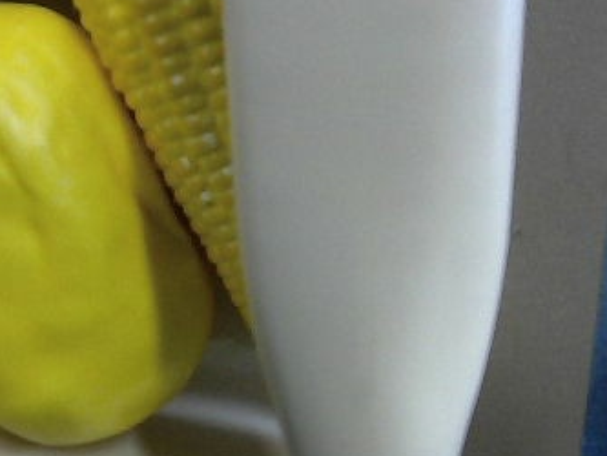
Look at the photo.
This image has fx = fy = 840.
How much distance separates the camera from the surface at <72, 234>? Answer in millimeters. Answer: 161
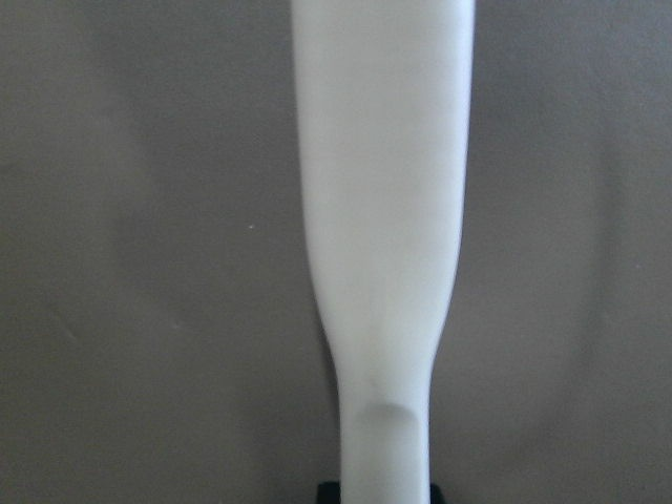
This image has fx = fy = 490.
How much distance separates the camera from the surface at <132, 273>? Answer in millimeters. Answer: 202
